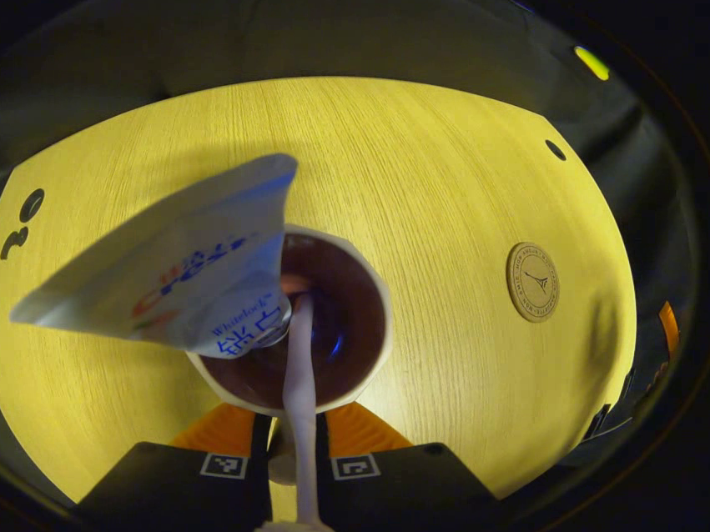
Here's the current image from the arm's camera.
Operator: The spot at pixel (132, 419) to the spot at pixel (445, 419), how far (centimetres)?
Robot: Around 25.5 centimetres.
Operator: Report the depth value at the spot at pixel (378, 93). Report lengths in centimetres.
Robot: Somewhere near 28.1 centimetres.
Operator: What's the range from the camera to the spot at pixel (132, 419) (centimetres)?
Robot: 11.9 centimetres from the camera.
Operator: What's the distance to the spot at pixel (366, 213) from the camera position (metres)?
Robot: 0.217 metres or so.
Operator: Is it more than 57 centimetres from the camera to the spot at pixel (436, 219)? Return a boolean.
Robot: False
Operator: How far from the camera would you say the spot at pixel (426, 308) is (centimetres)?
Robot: It's roughly 20.4 centimetres from the lens.
